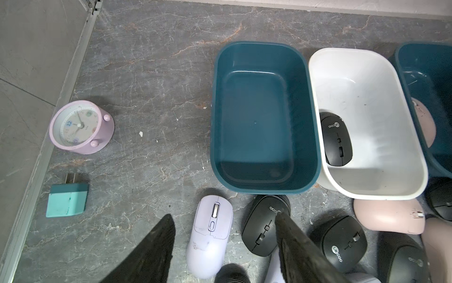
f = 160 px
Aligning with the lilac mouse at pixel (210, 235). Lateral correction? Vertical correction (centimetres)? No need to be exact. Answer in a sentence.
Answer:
The gripper is lined up with the lilac mouse at pixel (210, 235) once it moves 2 cm to the left and 13 cm down.
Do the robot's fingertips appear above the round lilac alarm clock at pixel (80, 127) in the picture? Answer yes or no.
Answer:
No.
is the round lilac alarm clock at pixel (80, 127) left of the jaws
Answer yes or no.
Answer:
yes
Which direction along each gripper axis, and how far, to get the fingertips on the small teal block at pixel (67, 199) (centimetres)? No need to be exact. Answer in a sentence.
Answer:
The fingertips will meet the small teal block at pixel (67, 199) after a gripper-frame move of 24 cm to the left, 10 cm down and 11 cm forward.
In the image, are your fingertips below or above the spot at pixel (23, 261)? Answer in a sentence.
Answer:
In the image, the fingertips are above the spot at pixel (23, 261).
